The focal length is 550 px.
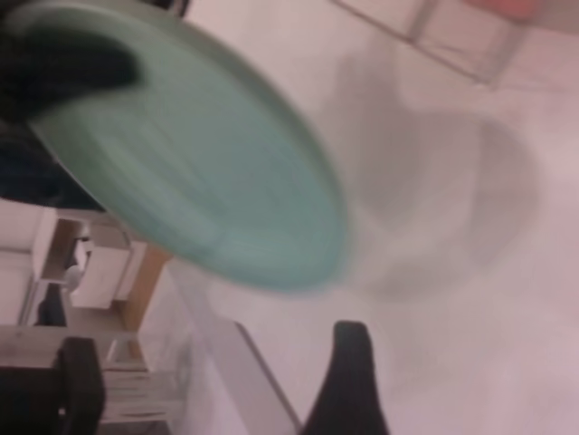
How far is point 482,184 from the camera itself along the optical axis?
0.323 meters

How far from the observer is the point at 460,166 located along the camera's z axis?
33.9cm

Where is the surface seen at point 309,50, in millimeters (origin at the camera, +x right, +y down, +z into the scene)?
(23, -155, 500)

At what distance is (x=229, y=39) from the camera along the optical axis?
643 mm

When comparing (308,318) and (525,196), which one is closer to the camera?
(525,196)

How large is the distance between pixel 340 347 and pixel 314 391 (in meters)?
0.322

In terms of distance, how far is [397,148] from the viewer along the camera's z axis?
0.386 metres

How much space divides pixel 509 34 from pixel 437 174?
9.0cm

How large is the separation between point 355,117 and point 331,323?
16.1cm

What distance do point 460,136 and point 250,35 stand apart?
332 millimetres

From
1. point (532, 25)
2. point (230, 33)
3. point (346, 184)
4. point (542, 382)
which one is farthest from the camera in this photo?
point (230, 33)

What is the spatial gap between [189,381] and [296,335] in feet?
2.824

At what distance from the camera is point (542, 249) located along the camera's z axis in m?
0.286

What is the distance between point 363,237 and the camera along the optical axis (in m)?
0.400

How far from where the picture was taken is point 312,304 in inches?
17.15

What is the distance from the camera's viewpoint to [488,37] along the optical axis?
0.337 m

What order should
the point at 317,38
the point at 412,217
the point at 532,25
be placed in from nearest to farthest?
the point at 532,25
the point at 412,217
the point at 317,38

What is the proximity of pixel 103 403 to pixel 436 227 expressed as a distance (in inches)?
12.75

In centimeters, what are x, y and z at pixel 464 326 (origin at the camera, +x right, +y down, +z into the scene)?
(10.3, 6.0, 31.7)

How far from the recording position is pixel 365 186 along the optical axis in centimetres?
40.8

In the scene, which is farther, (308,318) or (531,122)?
(308,318)

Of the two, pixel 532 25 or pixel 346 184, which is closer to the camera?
pixel 532 25

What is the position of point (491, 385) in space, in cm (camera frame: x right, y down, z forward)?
(11.1, 8.7, 29.7)
